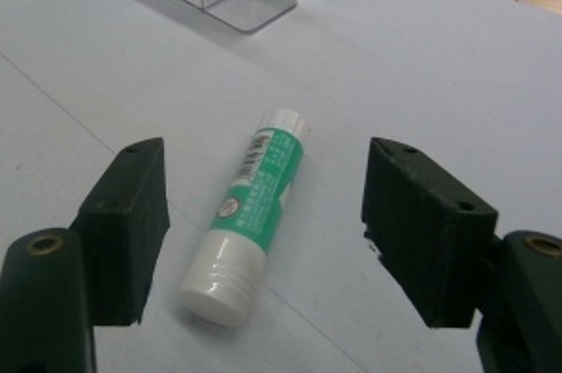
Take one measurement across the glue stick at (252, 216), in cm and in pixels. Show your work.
Actual size ≈ 2.3 cm
Endpoints: (222, 203), (276, 226)
Size in pixels = √((276 − 222)² + (226 − 203)²) = 59 px
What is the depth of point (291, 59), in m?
0.26
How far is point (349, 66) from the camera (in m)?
0.25
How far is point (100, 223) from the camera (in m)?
0.07
